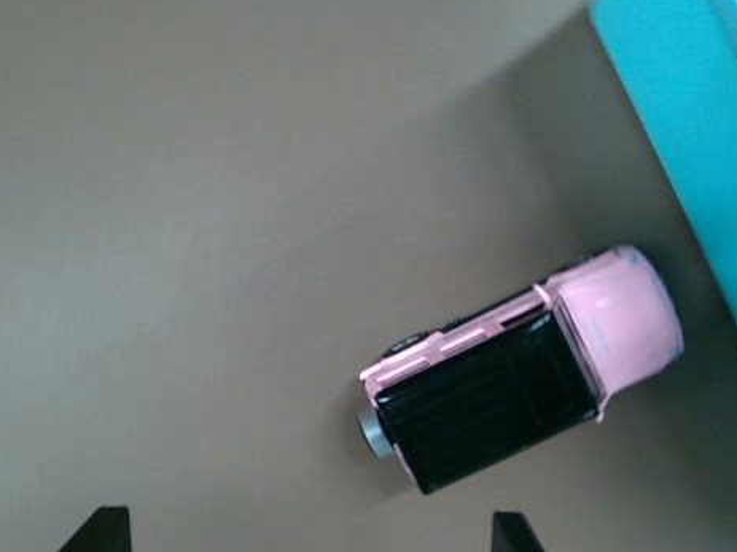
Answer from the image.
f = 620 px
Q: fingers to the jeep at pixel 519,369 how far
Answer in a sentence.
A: The distance from the fingertips to the jeep at pixel 519,369 is 100mm.
